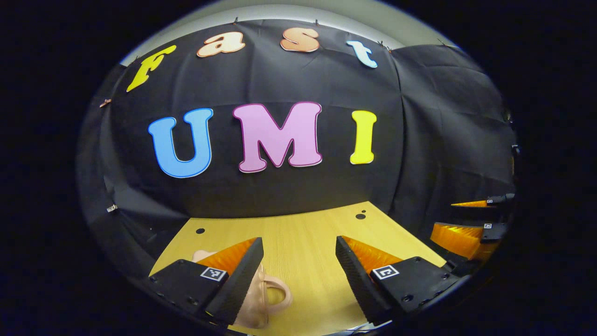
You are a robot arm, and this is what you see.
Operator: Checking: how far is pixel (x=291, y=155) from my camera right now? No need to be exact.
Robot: ~61cm.
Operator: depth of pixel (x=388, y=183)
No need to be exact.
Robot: ~80cm.
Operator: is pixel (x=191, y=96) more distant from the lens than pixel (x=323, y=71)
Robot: No.
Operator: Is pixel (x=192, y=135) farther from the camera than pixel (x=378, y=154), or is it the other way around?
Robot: Pixel (x=378, y=154).
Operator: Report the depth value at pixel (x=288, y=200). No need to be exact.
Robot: ~71cm.
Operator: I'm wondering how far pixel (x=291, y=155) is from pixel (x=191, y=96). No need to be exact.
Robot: ~54cm.
